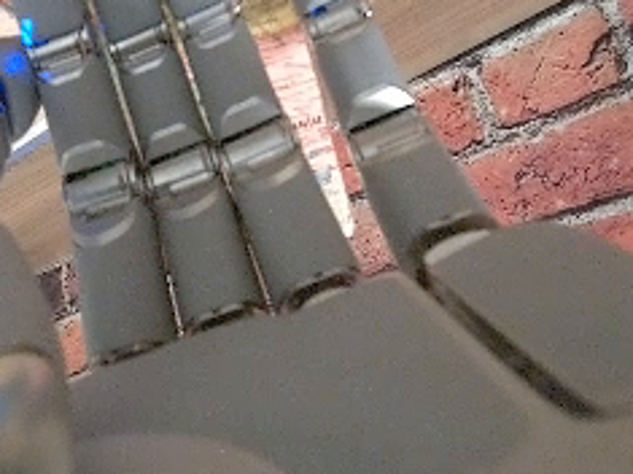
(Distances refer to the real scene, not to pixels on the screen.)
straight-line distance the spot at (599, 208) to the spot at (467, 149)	9.5cm
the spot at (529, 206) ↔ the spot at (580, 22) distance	13.2cm
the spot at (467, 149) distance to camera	54.9cm
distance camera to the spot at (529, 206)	53.3cm
